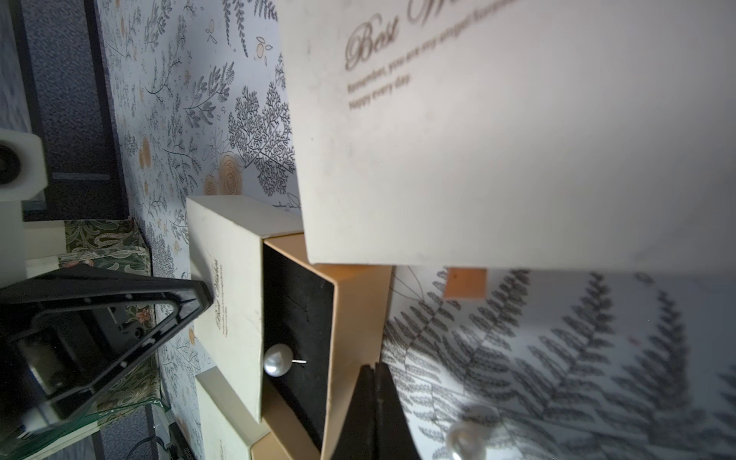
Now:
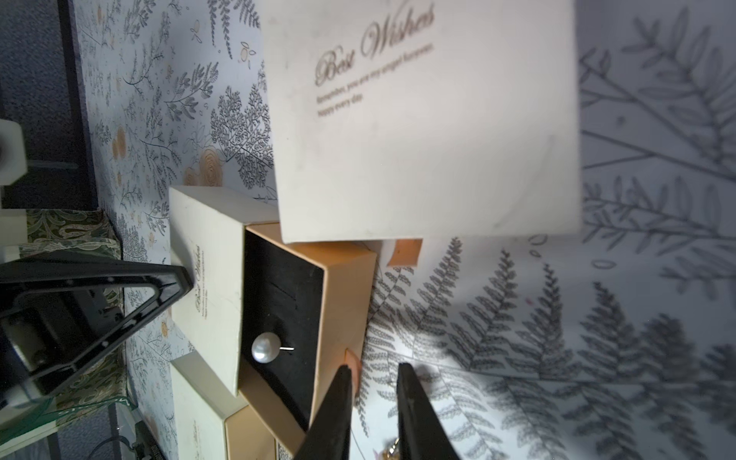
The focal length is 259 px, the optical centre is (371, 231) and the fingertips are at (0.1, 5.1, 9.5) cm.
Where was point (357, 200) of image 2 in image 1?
[403, 215]
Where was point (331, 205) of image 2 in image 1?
[368, 220]
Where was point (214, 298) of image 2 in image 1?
[234, 316]
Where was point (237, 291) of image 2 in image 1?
[257, 310]
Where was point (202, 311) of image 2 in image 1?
[222, 328]
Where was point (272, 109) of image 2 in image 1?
[292, 107]
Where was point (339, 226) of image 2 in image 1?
[382, 247]
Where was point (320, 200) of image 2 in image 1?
[354, 213]
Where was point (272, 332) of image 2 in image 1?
[284, 343]
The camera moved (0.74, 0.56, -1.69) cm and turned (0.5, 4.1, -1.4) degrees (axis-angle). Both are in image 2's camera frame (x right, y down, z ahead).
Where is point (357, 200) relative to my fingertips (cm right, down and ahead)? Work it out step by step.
Same point in image 1: (403, 215)
Lens distortion: small
Corrected for the turn = (403, 215) rotated by (-0.5, -4.1, 1.4) degrees = (385, 218)
Shift in x = 385 - 357 = 28 px
Pixels from centre = 385 - 371 = 14 px
Depth = (focal length * move right - pixels from centre * move ahead) / shift = (259 * 0.74 - 14 * (-1.69)) / 28 = (191.66 - (-23.66)) / 28 = 215.32 / 28 = 7.7 cm
Right of the camera = (x - centre x) * depth / focal length = (357 - 371) * 7.7 / 259 = -0.4 cm
Down from the camera = (y - centre y) * depth / focal length = (200 - 231) * 7.7 / 259 = -0.9 cm
From the fingertips = (right, down, depth) - fingertips = (-0.4, -0.9, 7.7) - (0.1, 5.1, 9.5) = (-0.5, -6.0, -1.8) cm
Would the fingertips close on that exact spot? no
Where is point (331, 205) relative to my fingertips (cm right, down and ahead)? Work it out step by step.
Same point in image 1: (368, 220)
Lens distortion: small
Corrected for the turn = (368, 220) rotated by (-0.5, -4.1, 1.4) degrees = (350, 222)
Shift in x = 350 - 331 = 19 px
Pixels from centre = 350 - 371 = -21 px
Depth = (focal length * move right - pixels from centre * move ahead) / shift = (259 * 0.74 - (-21) * (-1.69)) / 19 = (191.66 - 35.49) / 19 = 156.17 / 19 = 8.2 cm
Right of the camera = (x - centre x) * depth / focal length = (331 - 371) * 8.2 / 259 = -1.3 cm
Down from the camera = (y - centre y) * depth / focal length = (205 - 231) * 8.2 / 259 = -0.8 cm
From the fingertips = (right, down, depth) - fingertips = (-1.3, -0.8, 8.2) - (0.1, 5.1, 9.5) = (-1.4, -5.9, -1.3) cm
Would the fingertips close on that exact spot? no
